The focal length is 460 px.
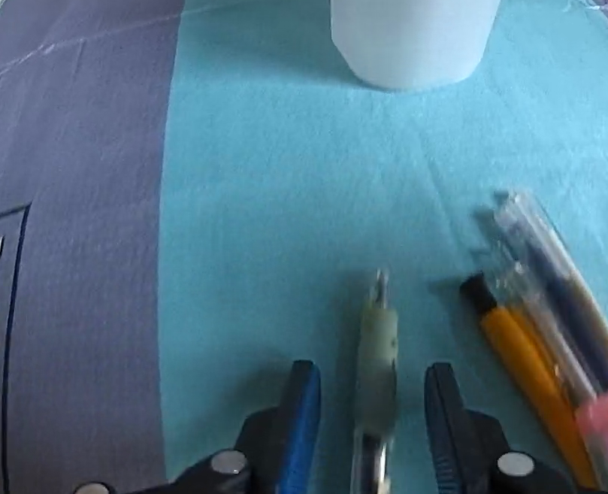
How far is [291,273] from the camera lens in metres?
0.149

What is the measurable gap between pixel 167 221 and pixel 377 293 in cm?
7.9

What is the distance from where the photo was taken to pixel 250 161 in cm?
17.2

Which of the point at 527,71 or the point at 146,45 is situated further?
the point at 146,45

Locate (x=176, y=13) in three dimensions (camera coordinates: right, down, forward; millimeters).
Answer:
(-76, -129, 228)

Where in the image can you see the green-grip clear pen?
(373, 447)

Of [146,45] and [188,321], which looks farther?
[146,45]

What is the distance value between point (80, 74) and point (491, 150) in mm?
203

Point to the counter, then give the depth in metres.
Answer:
(76, 161), 0.180 metres

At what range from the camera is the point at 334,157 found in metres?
0.171

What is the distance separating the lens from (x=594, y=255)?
0.472ft

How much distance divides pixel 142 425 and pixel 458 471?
0.314ft

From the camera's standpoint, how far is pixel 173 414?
0.129m

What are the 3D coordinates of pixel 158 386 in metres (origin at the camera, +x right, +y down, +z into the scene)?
(-0.046, 0.042, 0.134)

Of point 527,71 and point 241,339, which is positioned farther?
point 527,71

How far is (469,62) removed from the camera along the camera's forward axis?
0.182 metres

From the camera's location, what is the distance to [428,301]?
0.141 m

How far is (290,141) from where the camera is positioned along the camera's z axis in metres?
0.176

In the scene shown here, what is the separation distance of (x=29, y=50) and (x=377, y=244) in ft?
0.797
